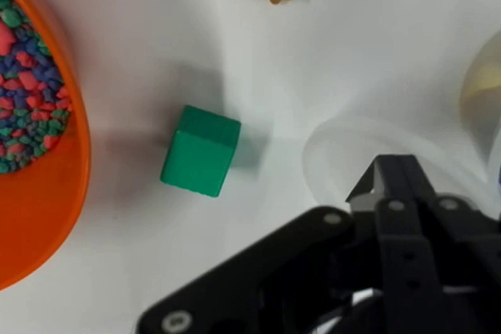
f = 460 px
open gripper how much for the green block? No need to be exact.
0.03 m.

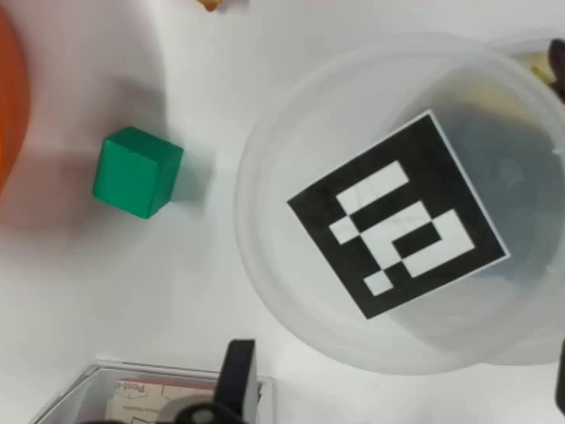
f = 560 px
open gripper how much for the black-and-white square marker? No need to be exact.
0.06 m.

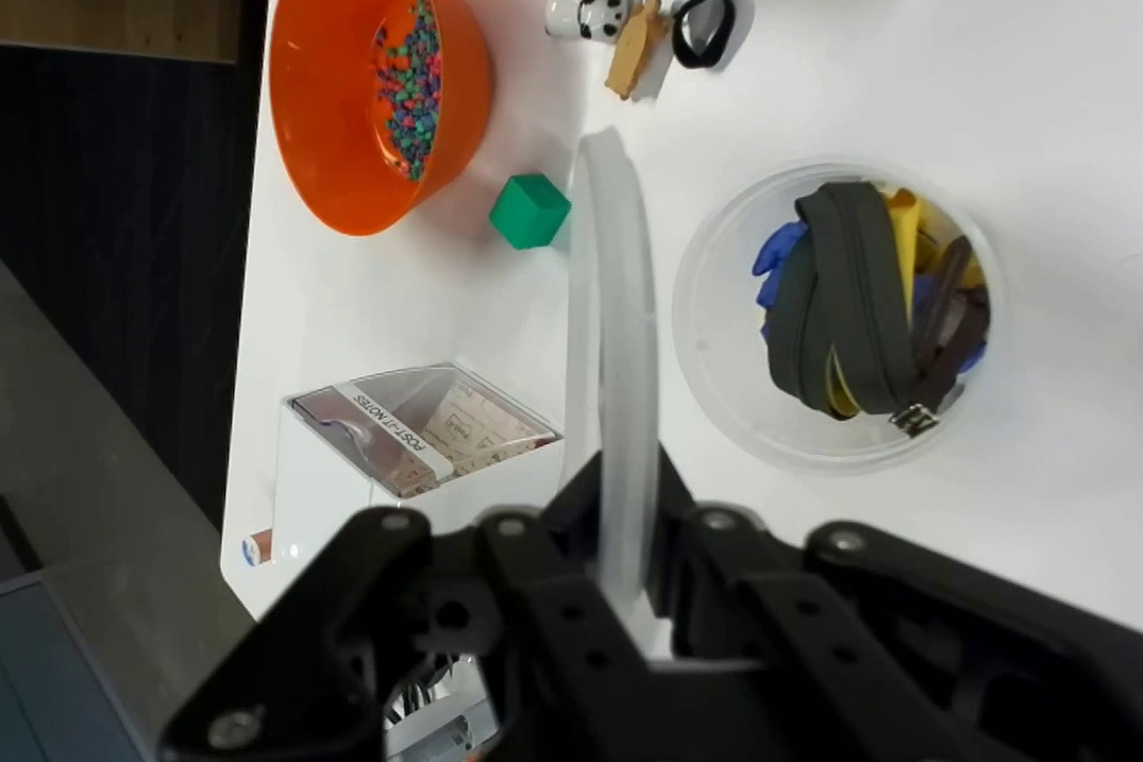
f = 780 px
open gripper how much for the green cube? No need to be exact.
0.04 m.

